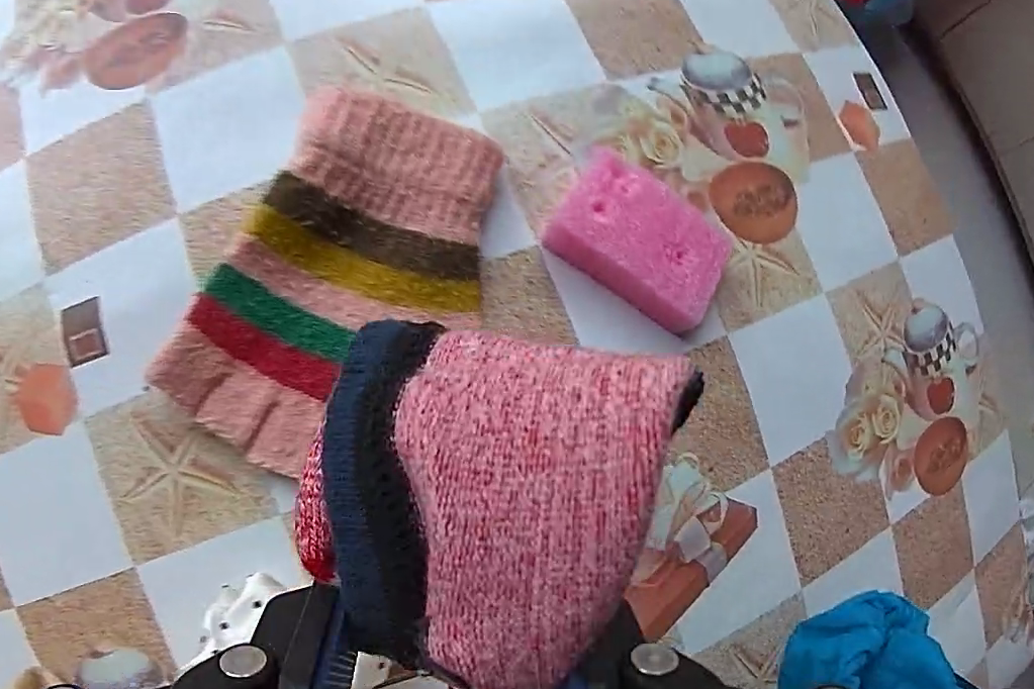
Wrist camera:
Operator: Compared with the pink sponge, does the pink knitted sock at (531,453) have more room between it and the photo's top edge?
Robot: yes
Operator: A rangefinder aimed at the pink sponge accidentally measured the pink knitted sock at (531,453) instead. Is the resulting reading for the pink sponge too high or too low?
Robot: too low
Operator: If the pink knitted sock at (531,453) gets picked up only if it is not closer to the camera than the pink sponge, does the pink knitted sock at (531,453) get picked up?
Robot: no
